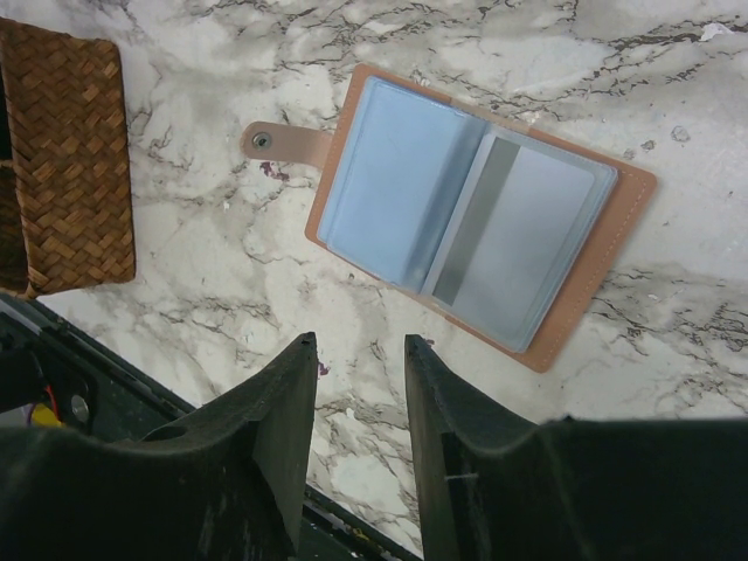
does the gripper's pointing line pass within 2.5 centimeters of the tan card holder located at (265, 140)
No
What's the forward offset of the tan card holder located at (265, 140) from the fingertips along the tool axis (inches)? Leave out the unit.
5.5
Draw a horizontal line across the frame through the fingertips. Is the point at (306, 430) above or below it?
Below
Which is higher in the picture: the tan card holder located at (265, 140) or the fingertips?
The tan card holder located at (265, 140)
